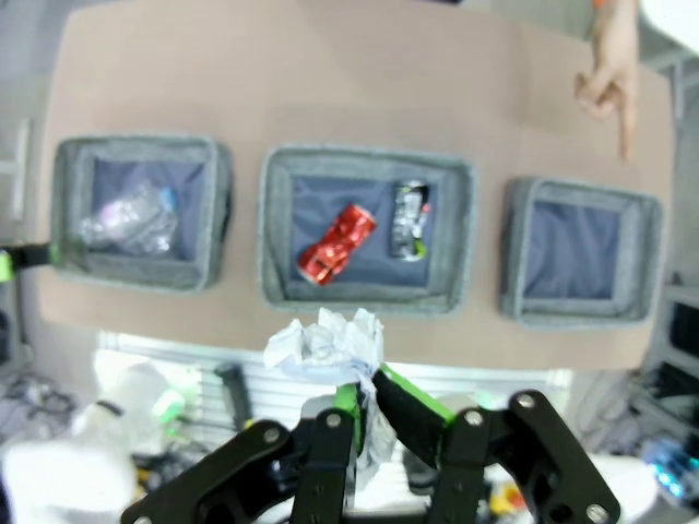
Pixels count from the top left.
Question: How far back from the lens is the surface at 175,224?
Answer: 22.5 inches

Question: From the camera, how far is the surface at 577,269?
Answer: 24.1 inches

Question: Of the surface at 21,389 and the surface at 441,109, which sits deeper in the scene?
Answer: the surface at 21,389

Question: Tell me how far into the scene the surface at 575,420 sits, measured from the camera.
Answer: 65.9 inches

